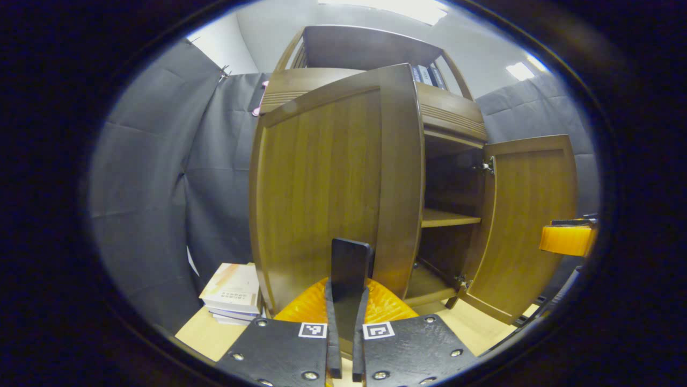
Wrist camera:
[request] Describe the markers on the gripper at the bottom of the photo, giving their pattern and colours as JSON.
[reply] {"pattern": "square blocky code", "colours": ["black", "white"]}
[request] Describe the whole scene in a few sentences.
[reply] A wooden cabinet with open doors stands in front of dark curtains, seen through a round fisheye view. A stack of books or papers sits to the left of the cabinet. A black and orange gripper reaches in from the bottom of the photo.
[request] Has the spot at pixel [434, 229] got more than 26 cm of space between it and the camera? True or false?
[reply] True.
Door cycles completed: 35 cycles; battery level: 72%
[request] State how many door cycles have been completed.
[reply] 35 door cycles have been completed.
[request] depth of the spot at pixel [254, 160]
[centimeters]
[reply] Approximately 28.2 cm.
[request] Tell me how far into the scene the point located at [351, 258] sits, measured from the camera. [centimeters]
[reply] Approximately 11.7 cm.
